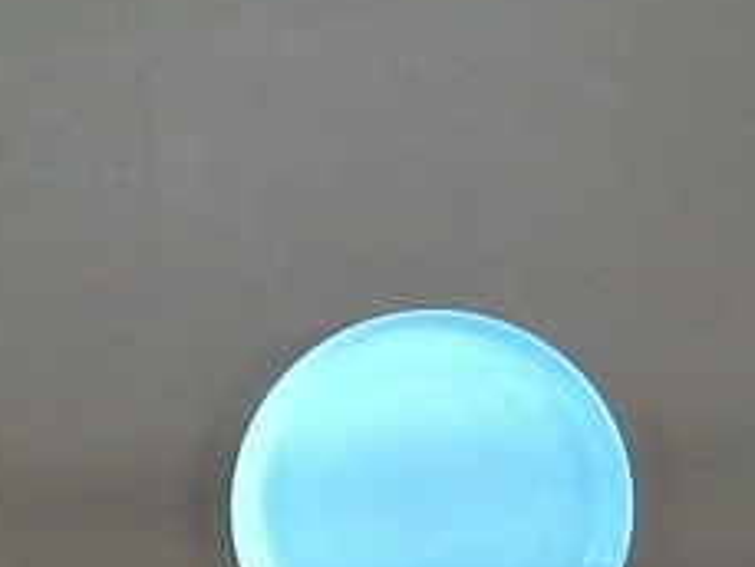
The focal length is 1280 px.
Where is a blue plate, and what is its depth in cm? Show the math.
Position in the image: (430, 509)
Opposite edges: (232, 507), (631, 507)
Size in pixels = 631 - 232 = 399 px
Real size ≈ 18.3 cm
Depth = focal length × real size / size in pixels = 1280 × 18.3 / 399 = 58.7 cm
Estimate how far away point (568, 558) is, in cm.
59.5
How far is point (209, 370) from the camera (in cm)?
59.8
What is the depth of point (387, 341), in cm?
58.8
